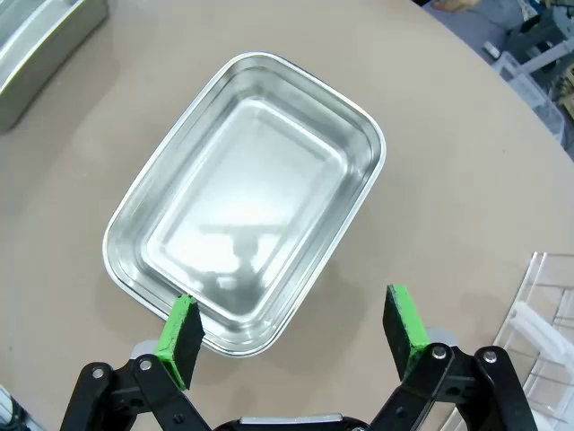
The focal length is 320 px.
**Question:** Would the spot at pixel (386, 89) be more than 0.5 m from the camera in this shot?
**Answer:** no

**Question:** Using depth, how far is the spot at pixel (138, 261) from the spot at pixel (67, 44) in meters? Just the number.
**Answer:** 0.214

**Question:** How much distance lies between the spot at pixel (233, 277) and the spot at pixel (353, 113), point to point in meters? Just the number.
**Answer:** 0.149

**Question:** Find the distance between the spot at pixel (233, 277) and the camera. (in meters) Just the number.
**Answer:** 0.245

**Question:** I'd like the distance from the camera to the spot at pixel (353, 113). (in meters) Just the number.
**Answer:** 0.215

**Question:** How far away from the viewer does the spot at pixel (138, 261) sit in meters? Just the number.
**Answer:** 0.233

